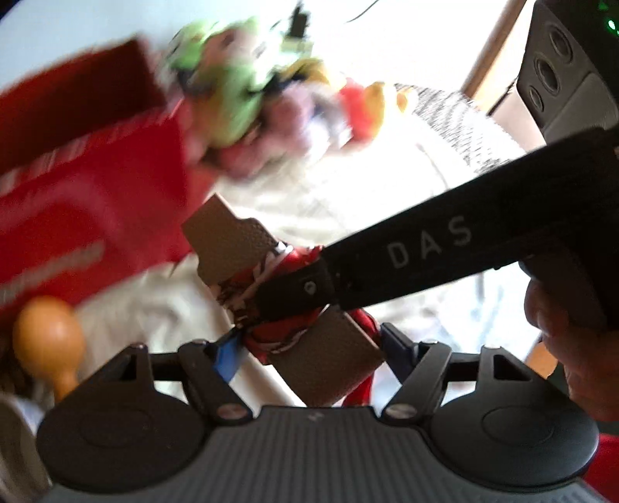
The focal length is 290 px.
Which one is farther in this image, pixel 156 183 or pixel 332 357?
pixel 156 183

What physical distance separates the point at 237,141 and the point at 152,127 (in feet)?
0.458

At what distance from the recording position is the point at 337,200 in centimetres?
29.5

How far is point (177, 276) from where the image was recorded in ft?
0.684

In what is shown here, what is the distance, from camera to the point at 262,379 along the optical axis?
0.183 metres

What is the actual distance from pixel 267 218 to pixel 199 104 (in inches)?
4.96

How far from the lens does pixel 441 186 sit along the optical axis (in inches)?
14.19

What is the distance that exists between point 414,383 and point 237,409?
0.156ft

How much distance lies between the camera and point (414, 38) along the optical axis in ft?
2.477

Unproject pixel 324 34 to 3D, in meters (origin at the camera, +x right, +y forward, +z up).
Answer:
(0.016, 0.626, 0.623)

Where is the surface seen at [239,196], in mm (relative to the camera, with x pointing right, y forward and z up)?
(-75, 264, 58)

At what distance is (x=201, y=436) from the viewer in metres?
0.050

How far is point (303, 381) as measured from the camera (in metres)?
0.113

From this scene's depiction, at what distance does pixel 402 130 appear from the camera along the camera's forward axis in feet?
1.343

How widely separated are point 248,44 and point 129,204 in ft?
0.633

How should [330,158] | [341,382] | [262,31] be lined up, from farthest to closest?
1. [330,158]
2. [262,31]
3. [341,382]

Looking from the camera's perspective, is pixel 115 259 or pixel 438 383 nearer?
pixel 438 383
